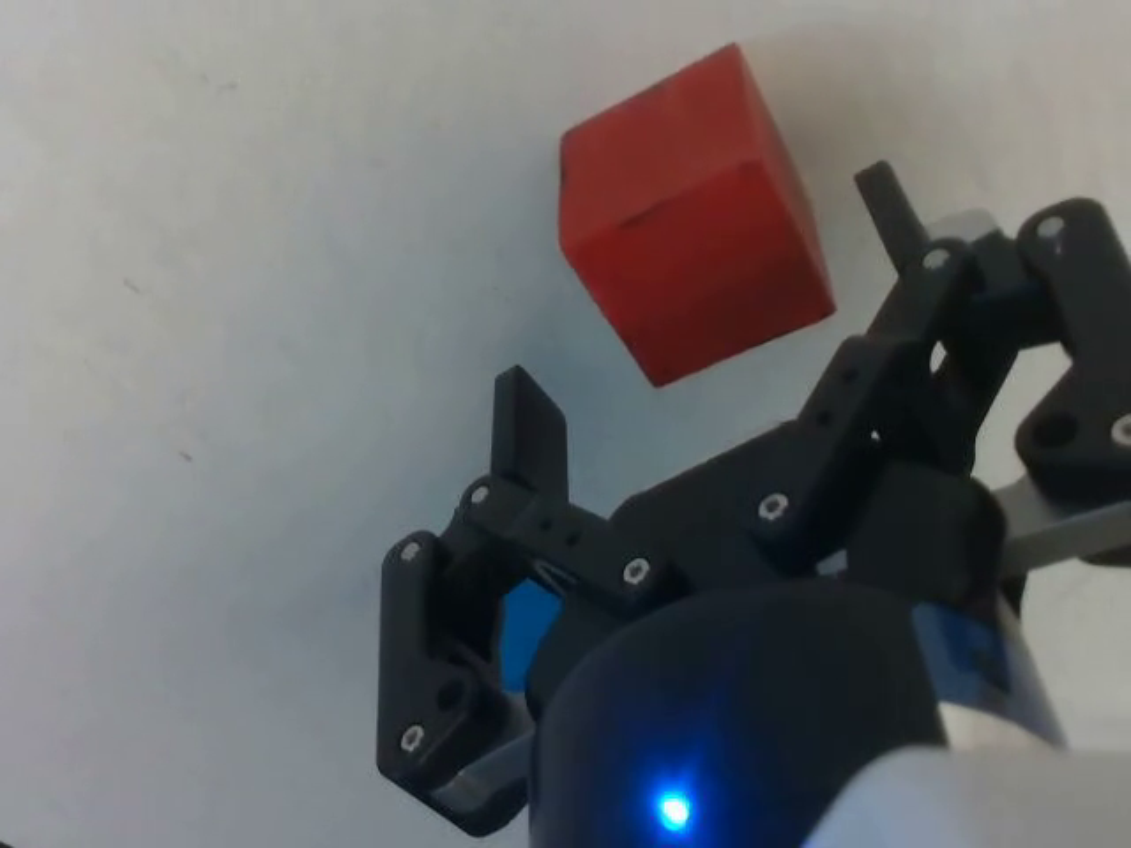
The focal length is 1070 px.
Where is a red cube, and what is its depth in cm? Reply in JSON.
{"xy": [684, 219], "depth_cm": 23.5}
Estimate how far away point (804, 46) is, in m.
0.26
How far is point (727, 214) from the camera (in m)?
0.23
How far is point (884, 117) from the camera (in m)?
0.27
